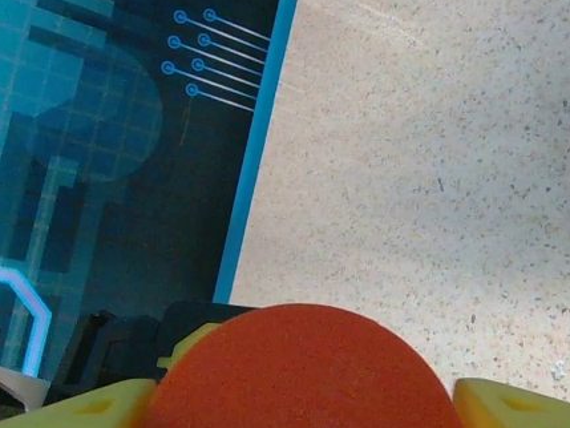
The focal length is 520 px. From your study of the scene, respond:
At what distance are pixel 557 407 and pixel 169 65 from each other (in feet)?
2.311

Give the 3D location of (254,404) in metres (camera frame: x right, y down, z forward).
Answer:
(-0.005, 0.028, 0.078)

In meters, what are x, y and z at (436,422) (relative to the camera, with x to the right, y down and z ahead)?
(0.022, 0.031, 0.076)

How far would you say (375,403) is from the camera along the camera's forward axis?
0.077 metres

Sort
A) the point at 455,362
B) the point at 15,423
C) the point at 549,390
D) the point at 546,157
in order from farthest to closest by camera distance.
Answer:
the point at 455,362 → the point at 546,157 → the point at 549,390 → the point at 15,423

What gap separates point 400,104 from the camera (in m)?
0.444

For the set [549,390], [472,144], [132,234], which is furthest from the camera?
[132,234]

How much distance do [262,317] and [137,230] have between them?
0.644 m

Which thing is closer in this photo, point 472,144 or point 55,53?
point 472,144

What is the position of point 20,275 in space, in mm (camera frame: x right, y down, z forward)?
(-321, 75, 636)

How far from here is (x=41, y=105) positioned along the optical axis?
0.642m

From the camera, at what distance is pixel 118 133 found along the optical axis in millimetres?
684

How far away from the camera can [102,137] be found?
67.5 cm

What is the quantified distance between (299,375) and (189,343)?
0.258 ft

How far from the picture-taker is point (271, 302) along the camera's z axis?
570 mm

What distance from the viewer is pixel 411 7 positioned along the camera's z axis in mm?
462

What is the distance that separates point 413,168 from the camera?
0.411m

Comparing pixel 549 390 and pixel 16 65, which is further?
pixel 16 65

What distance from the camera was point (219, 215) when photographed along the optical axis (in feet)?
2.467

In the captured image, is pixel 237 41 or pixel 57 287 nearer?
pixel 57 287

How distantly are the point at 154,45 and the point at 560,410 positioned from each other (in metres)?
0.709

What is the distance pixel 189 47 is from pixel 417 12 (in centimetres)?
37.2

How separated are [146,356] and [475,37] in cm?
33.9
